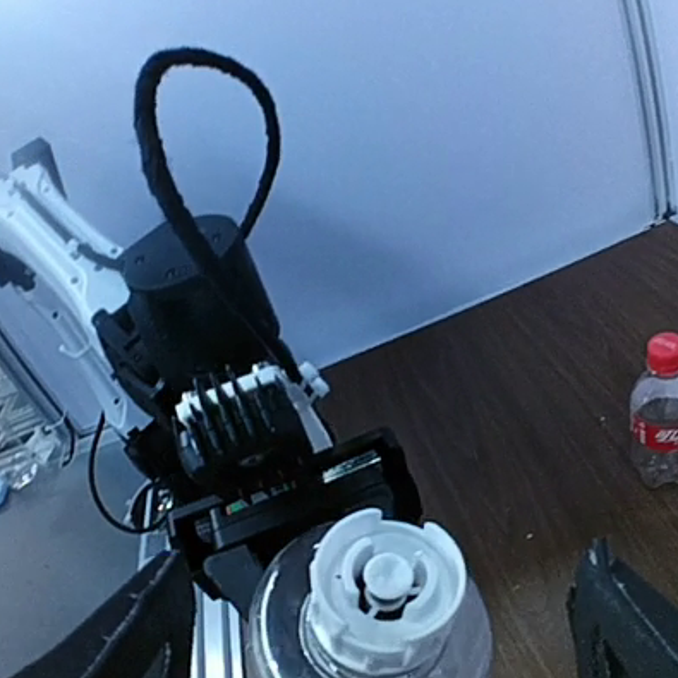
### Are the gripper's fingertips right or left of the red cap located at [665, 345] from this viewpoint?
Left.

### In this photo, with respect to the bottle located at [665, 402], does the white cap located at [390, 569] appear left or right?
Left.

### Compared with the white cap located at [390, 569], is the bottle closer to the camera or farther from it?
Farther.

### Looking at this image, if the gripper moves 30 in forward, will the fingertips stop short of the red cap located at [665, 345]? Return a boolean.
False

